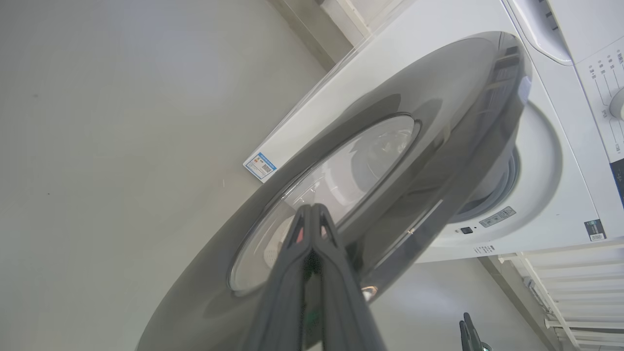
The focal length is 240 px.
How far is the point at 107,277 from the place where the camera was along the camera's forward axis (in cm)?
51.1

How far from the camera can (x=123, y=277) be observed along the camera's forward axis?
20.88 inches

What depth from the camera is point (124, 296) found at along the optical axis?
0.516 meters

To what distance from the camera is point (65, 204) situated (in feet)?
1.686

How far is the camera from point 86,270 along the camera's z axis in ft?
1.613

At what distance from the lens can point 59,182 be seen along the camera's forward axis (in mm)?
522

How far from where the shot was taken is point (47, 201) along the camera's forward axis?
494 mm

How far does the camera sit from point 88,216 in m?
0.535

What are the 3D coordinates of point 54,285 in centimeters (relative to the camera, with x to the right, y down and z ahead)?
(-52.5, 22.3, 44.7)

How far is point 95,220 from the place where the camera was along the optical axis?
0.539 metres
